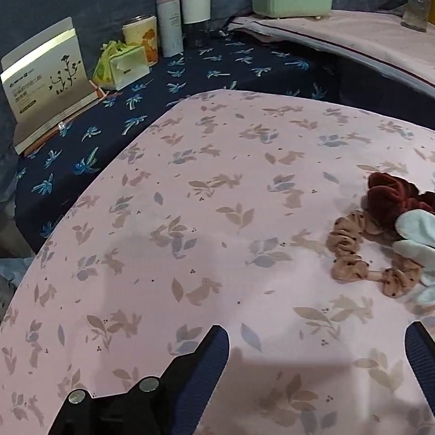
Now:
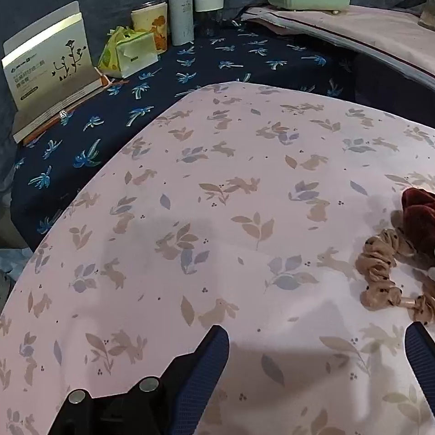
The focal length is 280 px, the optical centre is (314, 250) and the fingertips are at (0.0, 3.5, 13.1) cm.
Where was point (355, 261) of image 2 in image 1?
[325, 240]
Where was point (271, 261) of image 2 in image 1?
[251, 244]
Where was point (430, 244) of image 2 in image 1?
[392, 220]
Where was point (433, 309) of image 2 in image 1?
[400, 280]
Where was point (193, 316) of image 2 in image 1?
[182, 293]
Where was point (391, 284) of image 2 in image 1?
[357, 258]
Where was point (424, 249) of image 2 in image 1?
[388, 226]
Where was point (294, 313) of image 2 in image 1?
[271, 287]
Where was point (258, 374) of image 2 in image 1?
[237, 342]
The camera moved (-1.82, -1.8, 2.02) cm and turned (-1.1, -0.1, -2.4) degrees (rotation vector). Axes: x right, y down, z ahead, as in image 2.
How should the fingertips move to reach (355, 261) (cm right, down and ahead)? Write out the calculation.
Match in image 1: (325, 240)
Lens distortion: small
With the camera's turn undone = (325, 240) rotated by (1.1, 0.1, 2.4) degrees = (326, 235)
Disparity in x = 326 − 355 = -29 px
Pixels from centre = 326 − 314 = 12 px
Depth = (focal length × move right − pixels from centre × move ahead) ÷ disparity = (280 × (-1.82) − 12 × 2.02) ÷ (-29) = (-509.6 − 24.24) ÷ (-29) = -533.84 ÷ (-29) = 18.4 cm
Right of the camera = (x − centre x) × depth ÷ focal length = (355 − 314) × 18.4 ÷ 280 = 2.7 cm
Down from the camera = (y − centre y) × depth ÷ focal length = (261 − 250) × 18.4 ÷ 280 = 0.7 cm
Offset = (right, down, depth) − fingertips = (2.7, 0.7, 18.4) − (0.0, 3.5, 13.1) = (2.7, -2.8, 5.3) cm
Between the fingers? no
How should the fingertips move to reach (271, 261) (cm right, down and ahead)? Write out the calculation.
Match in image 1: (251, 244)
Lens distortion: small
With the camera's turn undone = (251, 244) rotated by (1.1, 0.1, 2.4) degrees = (252, 236)
Disparity in y = 236 − 261 = -25 px
Pixels from centre = 236 − 250 = -14 px
Depth = (focal length × move down − pixels from centre × move ahead) ÷ disparity = (280 × (-1.8) − (-14) × 2.02) ÷ (-25) = (-504 − (-28.28)) ÷ (-25) = -475.72 ÷ (-25) = 19.0 cm
Right of the camera = (x − centre x) × depth ÷ focal length = (271 − 314) × 19.0 ÷ 280 = -2.9 cm
Down from the camera = (y − centre y) × depth ÷ focal length = (261 − 250) × 19.0 ÷ 280 = 0.7 cm
Offset = (right, down, depth) − fingertips = (-2.9, 0.7, 19.0) − (0.0, 3.5, 13.1) = (-2.9, -2.8, 5.9) cm
Between the fingers? no
